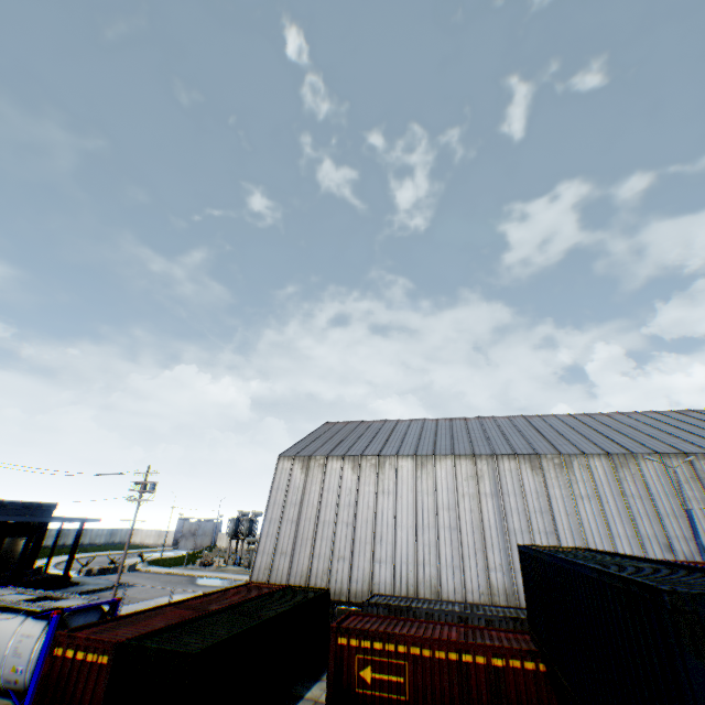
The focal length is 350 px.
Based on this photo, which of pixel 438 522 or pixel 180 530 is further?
pixel 180 530

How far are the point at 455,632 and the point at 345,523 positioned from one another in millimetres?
12928

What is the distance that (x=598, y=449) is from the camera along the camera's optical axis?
24828mm

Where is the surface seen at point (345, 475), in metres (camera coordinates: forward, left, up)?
(27.72, 0.56, -9.66)

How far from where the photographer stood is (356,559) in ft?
78.3

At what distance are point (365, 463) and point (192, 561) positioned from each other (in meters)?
45.6

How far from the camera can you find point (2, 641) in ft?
45.1

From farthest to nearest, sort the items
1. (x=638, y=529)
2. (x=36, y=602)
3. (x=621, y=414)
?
(x=621, y=414)
(x=638, y=529)
(x=36, y=602)

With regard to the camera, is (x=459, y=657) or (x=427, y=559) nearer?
(x=459, y=657)

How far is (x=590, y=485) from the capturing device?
2306 centimetres

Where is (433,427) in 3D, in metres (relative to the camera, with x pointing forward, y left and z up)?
(35.25, -8.10, -7.55)

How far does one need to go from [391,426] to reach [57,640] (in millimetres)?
29365

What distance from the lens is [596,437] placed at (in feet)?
90.4

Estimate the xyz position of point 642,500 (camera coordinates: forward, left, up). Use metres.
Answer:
(21.84, -17.99, -9.18)

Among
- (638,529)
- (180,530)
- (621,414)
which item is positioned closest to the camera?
(638,529)

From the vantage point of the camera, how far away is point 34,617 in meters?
14.2

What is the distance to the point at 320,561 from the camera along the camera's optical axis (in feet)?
79.9

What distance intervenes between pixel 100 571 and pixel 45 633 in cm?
3619

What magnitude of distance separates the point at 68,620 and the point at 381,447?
2098cm

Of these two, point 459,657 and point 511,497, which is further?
point 511,497

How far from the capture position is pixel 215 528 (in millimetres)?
71438

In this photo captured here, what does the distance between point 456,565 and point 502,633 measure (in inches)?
356

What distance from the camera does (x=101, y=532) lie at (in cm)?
7400
